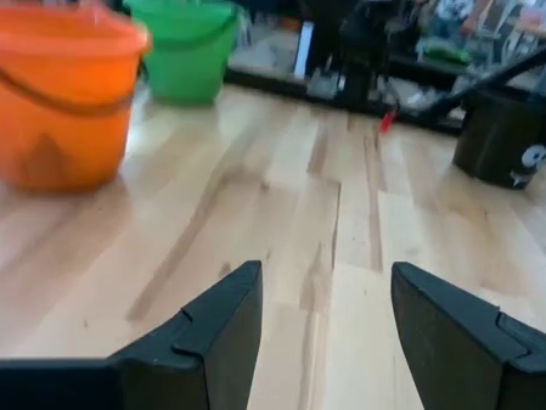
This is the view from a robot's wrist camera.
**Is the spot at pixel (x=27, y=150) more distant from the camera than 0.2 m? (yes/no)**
yes

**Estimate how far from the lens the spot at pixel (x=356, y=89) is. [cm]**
70.6 cm

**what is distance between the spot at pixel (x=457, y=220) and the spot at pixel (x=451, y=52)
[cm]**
84.4 cm

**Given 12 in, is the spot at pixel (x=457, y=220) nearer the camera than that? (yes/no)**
no

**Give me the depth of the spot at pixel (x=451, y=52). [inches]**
42.5 in

